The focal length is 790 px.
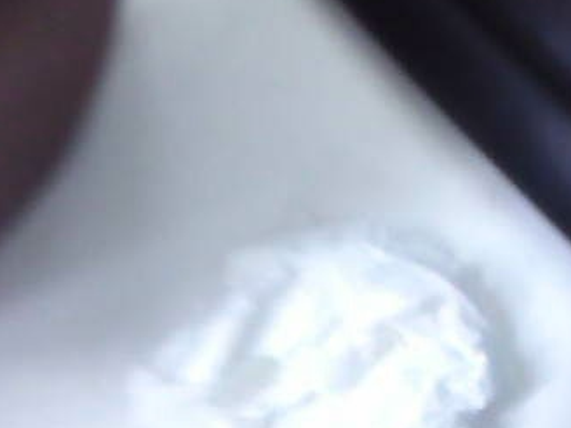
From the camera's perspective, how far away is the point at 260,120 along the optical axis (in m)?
0.155

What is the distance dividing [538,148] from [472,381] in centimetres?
4.0

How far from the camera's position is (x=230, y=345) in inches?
5.73

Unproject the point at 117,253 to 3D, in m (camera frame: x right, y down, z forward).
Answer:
(-0.032, 0.007, 0.158)

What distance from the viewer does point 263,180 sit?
0.152 m

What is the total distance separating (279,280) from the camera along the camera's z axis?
0.477 feet

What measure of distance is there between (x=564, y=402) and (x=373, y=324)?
0.111ft

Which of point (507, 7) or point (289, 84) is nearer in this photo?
point (507, 7)

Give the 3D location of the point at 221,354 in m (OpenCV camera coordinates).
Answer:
(-0.011, 0.025, 0.145)

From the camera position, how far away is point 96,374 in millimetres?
153

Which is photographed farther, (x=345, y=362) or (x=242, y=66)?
(x=242, y=66)

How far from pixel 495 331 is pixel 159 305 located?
62mm

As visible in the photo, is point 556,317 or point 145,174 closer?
point 556,317

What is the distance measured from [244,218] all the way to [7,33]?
5.2 centimetres

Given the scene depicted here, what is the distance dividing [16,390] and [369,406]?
0.223 ft

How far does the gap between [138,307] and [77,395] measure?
19 mm

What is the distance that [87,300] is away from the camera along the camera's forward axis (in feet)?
0.516

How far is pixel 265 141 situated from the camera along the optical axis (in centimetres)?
15.4

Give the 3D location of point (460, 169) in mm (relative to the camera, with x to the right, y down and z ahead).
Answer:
(31, -8, 140)

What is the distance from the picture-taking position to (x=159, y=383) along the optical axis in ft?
0.486

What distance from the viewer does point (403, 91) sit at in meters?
0.147
